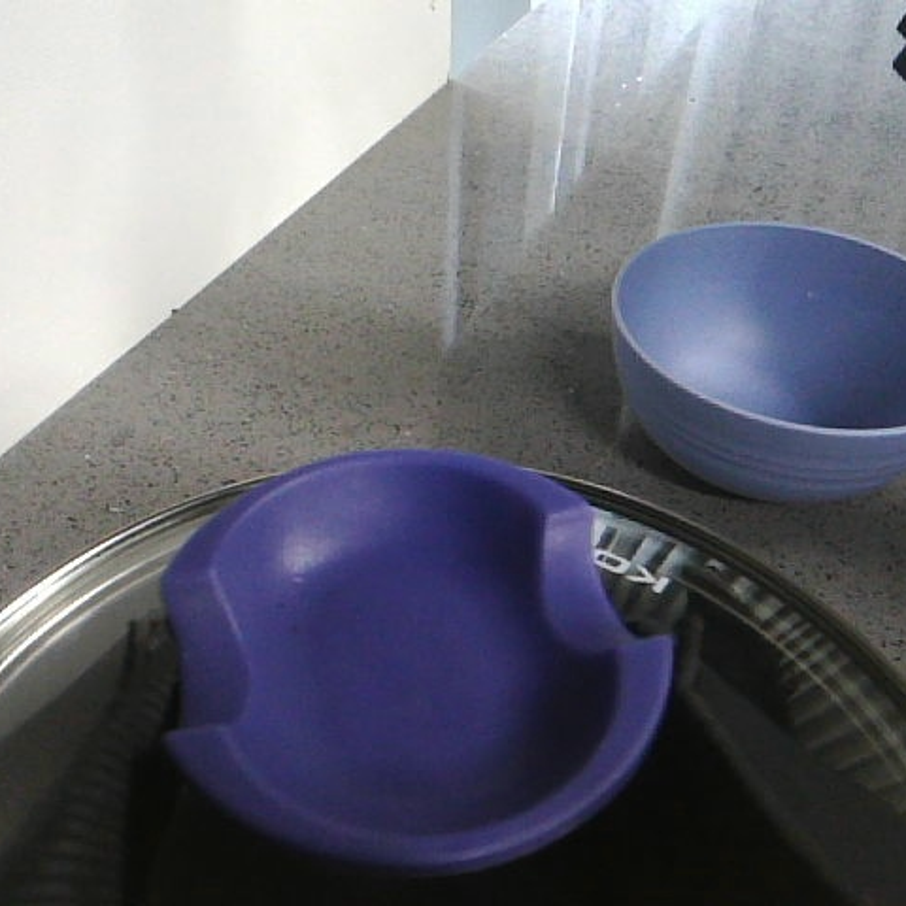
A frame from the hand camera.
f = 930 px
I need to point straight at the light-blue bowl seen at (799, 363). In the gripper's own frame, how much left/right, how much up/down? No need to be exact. 19 centimeters to the right, then 6 centimeters down
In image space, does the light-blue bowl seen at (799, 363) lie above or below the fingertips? above
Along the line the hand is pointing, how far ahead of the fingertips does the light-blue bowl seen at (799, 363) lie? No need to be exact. 33 centimeters
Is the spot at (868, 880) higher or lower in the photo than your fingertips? lower
